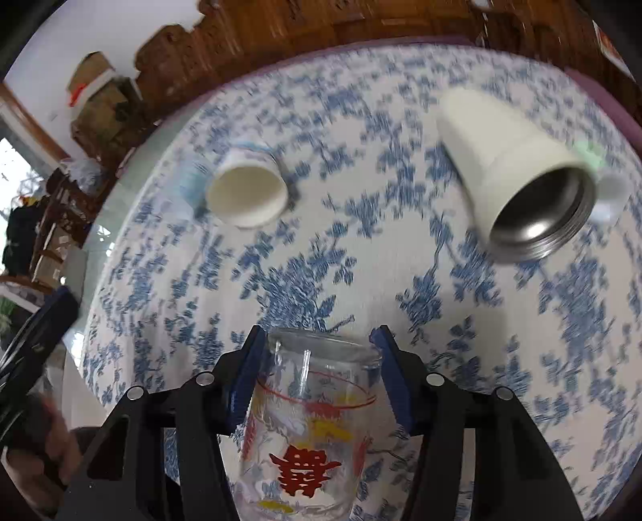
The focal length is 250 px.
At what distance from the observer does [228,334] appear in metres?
0.192

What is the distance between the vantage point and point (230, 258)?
22.8 centimetres

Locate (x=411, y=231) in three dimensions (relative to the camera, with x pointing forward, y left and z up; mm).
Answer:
(178, -70, 30)

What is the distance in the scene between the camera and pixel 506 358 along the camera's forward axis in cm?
11.7

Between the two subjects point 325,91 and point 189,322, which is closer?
point 189,322

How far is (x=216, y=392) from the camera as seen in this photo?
6.9cm

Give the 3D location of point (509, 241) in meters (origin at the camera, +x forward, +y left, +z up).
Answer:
(0.133, -0.131, 0.020)

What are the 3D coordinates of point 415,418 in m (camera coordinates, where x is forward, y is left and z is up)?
(0.060, -0.029, -0.044)

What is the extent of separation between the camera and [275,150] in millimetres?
285

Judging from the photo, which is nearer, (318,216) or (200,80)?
(318,216)

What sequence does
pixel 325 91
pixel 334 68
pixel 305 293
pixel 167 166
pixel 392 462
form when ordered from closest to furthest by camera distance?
pixel 392 462
pixel 305 293
pixel 325 91
pixel 334 68
pixel 167 166

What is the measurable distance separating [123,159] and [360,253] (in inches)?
72.02

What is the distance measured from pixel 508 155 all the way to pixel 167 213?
400mm

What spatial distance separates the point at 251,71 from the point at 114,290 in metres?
1.318

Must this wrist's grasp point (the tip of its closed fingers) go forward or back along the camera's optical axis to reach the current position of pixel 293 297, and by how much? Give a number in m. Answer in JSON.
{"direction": "forward", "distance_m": 0.058}

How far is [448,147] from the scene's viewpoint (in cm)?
16.8

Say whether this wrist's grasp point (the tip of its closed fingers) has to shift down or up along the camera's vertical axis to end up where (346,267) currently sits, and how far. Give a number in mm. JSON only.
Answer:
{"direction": "up", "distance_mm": 39}

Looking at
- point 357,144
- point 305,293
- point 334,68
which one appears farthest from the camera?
point 334,68

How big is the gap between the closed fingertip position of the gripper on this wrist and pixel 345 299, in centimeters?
5.0

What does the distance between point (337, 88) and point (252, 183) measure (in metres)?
0.268

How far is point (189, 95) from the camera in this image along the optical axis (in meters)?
1.152

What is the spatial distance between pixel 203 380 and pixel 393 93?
1.246 ft

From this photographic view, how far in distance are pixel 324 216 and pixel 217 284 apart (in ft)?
0.384

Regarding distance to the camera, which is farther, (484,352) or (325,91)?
(325,91)

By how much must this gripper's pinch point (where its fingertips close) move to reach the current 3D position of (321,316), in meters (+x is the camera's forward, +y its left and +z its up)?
(0.044, 0.000, 0.004)

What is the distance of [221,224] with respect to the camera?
0.833 ft

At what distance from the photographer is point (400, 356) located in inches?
3.46
